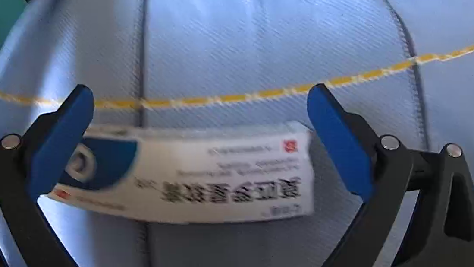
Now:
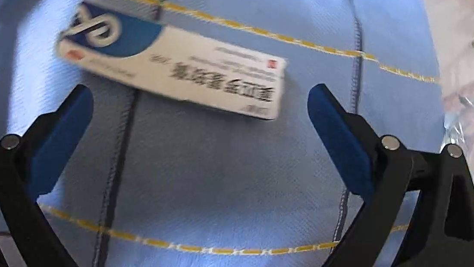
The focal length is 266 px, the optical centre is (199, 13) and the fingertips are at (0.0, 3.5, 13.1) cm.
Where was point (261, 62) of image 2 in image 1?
[274, 150]
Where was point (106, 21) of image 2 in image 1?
[79, 152]
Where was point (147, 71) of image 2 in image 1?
[138, 199]
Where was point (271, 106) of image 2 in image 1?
[302, 199]
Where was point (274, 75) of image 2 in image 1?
[296, 160]
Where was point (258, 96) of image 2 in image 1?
[279, 193]
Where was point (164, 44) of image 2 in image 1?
[144, 164]
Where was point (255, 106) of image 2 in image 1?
[280, 206]
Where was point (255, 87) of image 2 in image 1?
[273, 184]
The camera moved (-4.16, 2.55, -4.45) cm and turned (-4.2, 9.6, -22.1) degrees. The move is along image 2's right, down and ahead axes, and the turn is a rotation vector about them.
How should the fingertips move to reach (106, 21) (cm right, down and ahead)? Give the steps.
Match in image 1: (79, 152)
Lens distortion: too large to triangulate
Depth by eye ≈ 14.8 cm
Right of the camera ≈ -5.4 cm
Down from the camera ≈ 0.5 cm
From the fingertips = (right, down, depth) - fingertips = (-5.4, 0.5, 14.8) - (0.0, 3.5, 13.1) = (-5.4, -3.0, 1.7) cm
Would closing now pinch that exact spot? no
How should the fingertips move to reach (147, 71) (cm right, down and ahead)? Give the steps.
Match in image 1: (138, 199)
Lens distortion: too large to triangulate
Depth by eye ≈ 13.8 cm
Right of the camera = (x - centre x) · depth / focal length = (147 - 199) · 13.8 / 266 = -2.7 cm
Down from the camera = (y - centre y) · depth / focal length = (71 - 13) · 13.8 / 266 = 3.0 cm
From the fingertips = (right, down, depth) - fingertips = (-2.7, 3.0, 13.8) - (0.0, 3.5, 13.1) = (-2.7, -0.5, 0.7) cm
Would closing now pinch that exact spot? maybe
